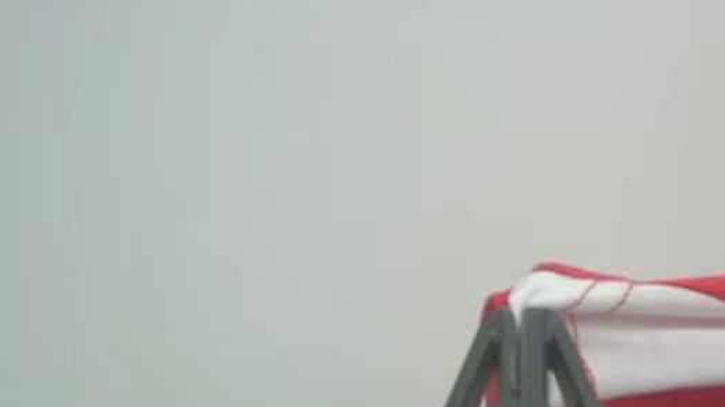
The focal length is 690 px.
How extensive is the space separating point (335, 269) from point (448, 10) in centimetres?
14.8

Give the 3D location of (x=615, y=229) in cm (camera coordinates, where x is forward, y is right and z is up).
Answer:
(38.6, 14.8, -1.5)

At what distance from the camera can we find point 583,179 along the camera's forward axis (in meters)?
0.38

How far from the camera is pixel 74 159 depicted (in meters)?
0.35

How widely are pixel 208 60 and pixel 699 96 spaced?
272mm

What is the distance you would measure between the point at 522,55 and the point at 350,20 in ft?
0.30

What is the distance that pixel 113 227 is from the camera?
356 mm

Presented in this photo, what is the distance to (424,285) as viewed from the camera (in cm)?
37.5

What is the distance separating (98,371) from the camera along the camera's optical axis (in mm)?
360

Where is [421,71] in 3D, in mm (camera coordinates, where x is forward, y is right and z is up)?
(365, 31, 69)

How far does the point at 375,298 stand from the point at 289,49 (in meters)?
0.13

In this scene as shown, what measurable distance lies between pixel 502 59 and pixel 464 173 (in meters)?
0.07

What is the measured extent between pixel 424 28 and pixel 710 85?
176mm

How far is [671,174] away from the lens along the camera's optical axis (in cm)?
38.6

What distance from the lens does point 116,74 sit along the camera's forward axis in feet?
1.15

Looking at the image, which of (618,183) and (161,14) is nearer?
(161,14)

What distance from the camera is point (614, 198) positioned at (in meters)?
0.38

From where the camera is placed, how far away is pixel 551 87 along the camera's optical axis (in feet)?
1.23

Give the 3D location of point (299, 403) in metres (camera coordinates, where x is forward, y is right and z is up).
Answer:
(0.372, -0.033, -0.107)
